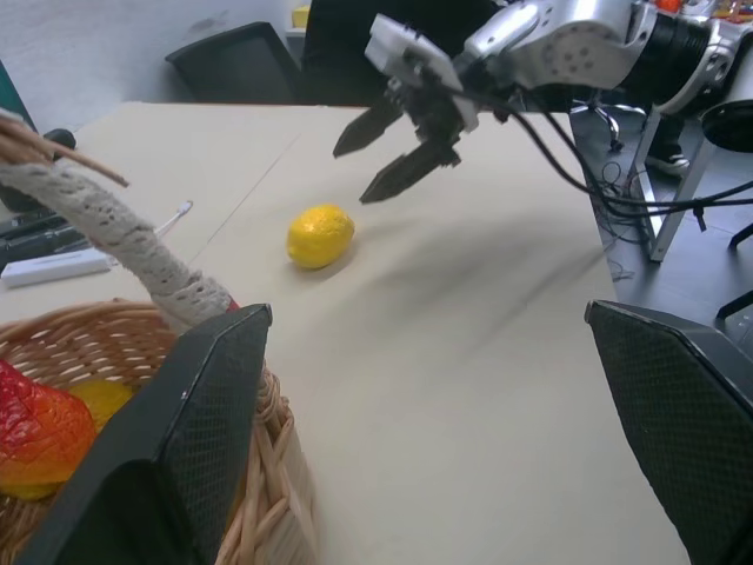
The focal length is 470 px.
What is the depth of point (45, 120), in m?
0.719
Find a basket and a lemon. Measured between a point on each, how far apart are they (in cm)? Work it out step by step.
Basket: pixel (119, 340), depth ~ 28.3 cm
Lemon: pixel (320, 234), depth ~ 40.6 cm
Gap in the image plane ~ 13.4 cm
Depth gap = 40.6 - 28.3 = 12.3 cm
Distance = sqrt(gap in the image plane**2 + depth gap**2) = sqrt(13.4**2 + 12.3**2) = 18.2 cm
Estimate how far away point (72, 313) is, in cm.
26.6
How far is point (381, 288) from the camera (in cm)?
40.5
